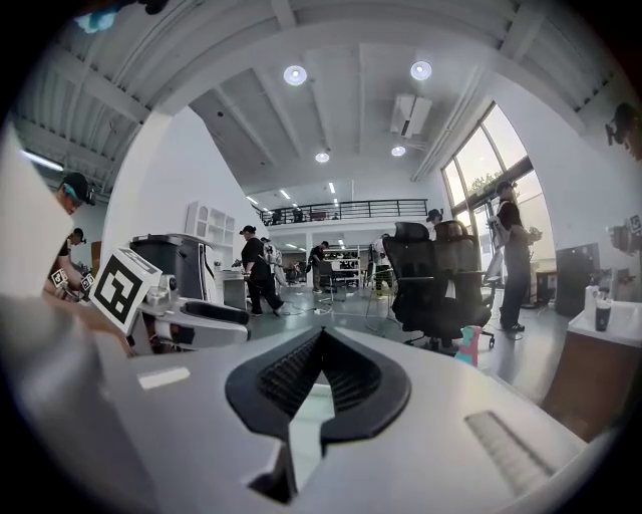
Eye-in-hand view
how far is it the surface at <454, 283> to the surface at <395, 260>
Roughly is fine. roughly 60 cm
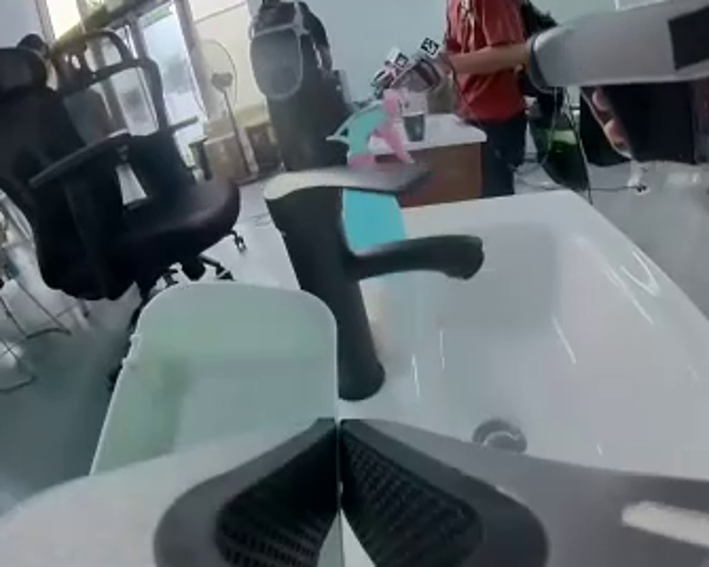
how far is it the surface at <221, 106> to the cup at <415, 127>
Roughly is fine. roughly 323 cm
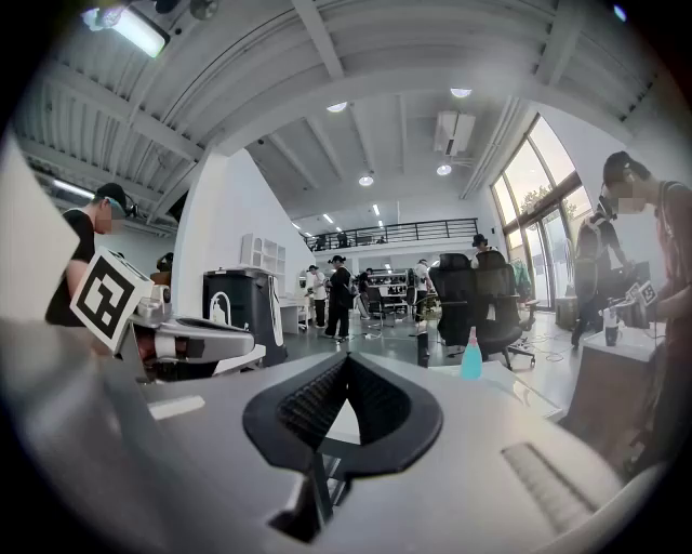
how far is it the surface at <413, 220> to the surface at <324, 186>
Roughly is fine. roughly 400 cm
